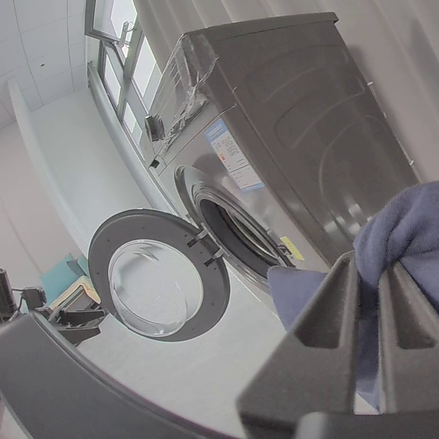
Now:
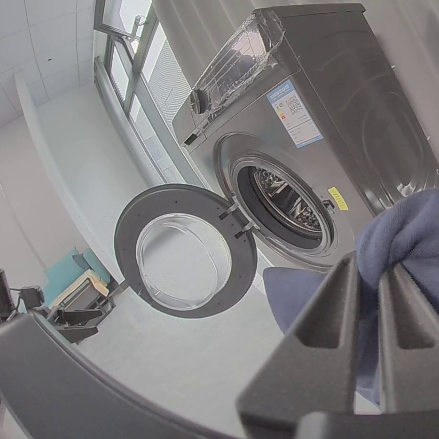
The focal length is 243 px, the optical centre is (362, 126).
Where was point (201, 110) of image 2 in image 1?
[155, 138]
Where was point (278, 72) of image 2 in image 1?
[210, 109]
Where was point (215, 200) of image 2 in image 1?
[182, 227]
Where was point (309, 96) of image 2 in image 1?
[245, 136]
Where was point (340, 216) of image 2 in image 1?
[297, 263]
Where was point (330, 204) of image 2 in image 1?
[286, 250]
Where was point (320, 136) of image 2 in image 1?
[261, 183]
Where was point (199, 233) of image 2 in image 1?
[166, 262]
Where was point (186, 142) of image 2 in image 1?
[151, 166]
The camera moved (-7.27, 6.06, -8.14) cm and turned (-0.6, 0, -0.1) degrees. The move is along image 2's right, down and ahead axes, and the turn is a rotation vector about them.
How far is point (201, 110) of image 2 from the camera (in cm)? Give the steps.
Match in image 1: (155, 138)
Lens distortion: too large to triangulate
Depth ~ 51.9 cm
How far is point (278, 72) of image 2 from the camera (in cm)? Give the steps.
Match in image 1: (210, 109)
Lens distortion: too large to triangulate
Depth ~ 38.7 cm
